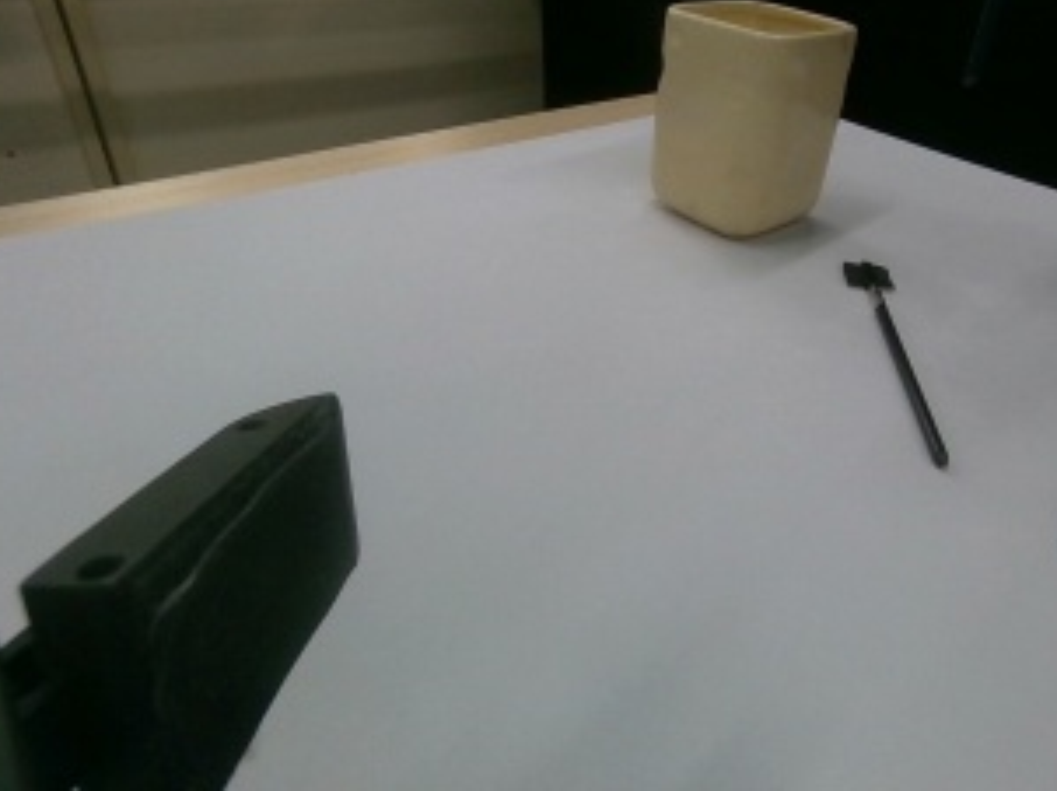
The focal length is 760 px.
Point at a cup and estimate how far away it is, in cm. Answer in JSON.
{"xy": [750, 113], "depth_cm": 38.2}
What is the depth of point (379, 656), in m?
0.196
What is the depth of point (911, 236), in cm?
45.5
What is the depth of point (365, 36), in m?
1.503
